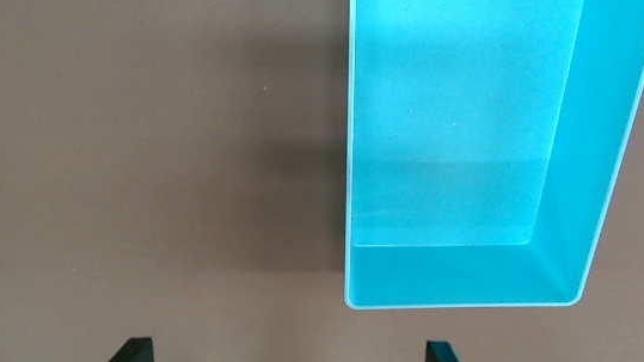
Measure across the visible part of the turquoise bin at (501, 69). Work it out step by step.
Real span ≈ 25.3 cm
Edge pixels: (349, 130), (627, 135)
Apparent span = √((627 − 349)² + (135 − 130)²) = 278 px
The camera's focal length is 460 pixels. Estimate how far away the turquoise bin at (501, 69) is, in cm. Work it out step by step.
Distance = focal length × real span / apparent span = 460 × 25.3 / 278 = 41.9 cm
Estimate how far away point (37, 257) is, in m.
0.554
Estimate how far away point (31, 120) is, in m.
0.481
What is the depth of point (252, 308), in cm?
59.2
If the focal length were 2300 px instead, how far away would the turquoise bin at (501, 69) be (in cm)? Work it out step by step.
Distance = focal length × real span / apparent span = 2300 × 25.3 / 278 = 209.3 cm
